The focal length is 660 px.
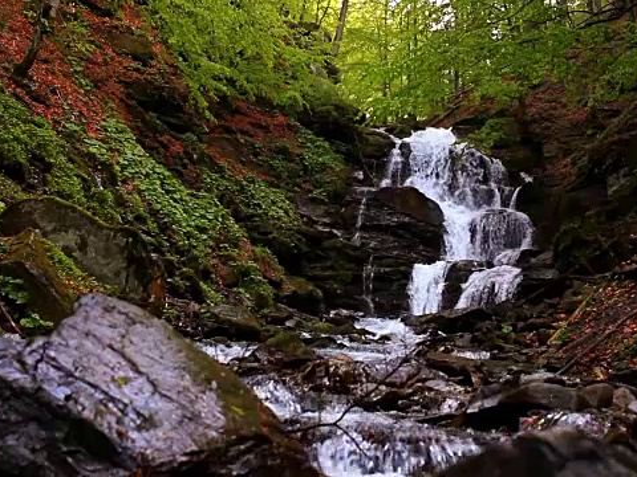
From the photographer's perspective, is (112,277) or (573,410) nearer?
(573,410)

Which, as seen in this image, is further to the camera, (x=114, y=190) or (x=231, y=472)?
(x=114, y=190)

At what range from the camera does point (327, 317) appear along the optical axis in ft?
48.0

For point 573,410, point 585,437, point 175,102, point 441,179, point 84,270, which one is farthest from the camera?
point 441,179

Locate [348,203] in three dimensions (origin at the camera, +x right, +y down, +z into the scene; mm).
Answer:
(884, -1035, 19324)

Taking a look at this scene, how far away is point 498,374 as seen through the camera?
8173 millimetres

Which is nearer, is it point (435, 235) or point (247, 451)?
point (247, 451)

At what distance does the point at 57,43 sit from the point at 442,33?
9.19 meters

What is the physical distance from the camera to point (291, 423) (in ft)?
17.5

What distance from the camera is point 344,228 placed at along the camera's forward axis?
732 inches

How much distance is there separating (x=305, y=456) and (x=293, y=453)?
0.17 metres

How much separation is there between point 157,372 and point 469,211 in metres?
16.6

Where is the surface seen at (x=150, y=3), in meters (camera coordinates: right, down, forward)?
(-3.21, -4.51, 12.79)

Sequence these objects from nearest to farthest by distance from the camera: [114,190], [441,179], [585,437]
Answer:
[585,437], [114,190], [441,179]

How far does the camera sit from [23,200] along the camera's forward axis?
8.04 metres

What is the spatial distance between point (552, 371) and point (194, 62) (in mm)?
9793

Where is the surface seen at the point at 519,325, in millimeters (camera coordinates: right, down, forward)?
(3601, 1557, 11608)

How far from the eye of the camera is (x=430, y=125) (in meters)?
26.4

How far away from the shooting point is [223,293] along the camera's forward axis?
40.9 ft

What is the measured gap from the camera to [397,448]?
4.95 metres

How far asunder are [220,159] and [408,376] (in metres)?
11.0

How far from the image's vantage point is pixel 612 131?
16180mm

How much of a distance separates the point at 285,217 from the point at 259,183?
1318 millimetres
